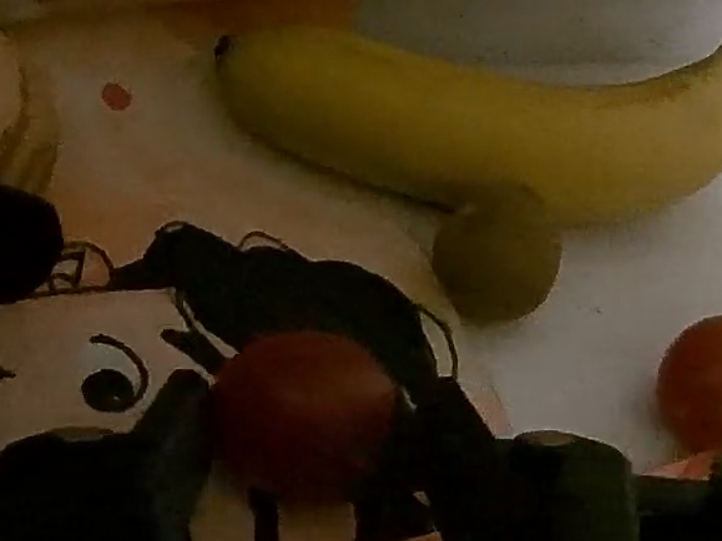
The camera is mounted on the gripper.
Seen through the front of a slide of this image, which side holds the little round brown fruit at <500, 242>, left or right?
right
From the camera, which is not to the left of the other, the small dark red round fruit at <306, 405> or the little round brown fruit at <500, 242>?
the little round brown fruit
